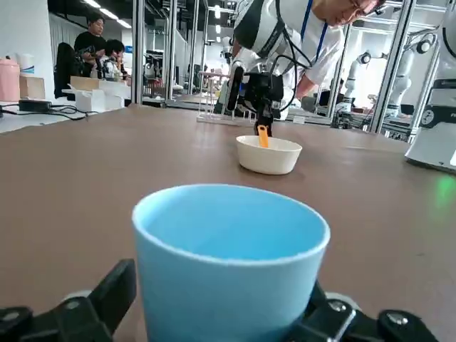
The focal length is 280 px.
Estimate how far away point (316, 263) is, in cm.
8.8
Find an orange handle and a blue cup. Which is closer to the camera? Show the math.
Orange handle: pixel (261, 128), depth ~ 56.5 cm
Blue cup: pixel (230, 254), depth ~ 14.1 cm
Comparison: 14.1 < 56.5
Closer to the camera: blue cup
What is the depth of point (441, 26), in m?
0.61
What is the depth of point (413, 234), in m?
0.31
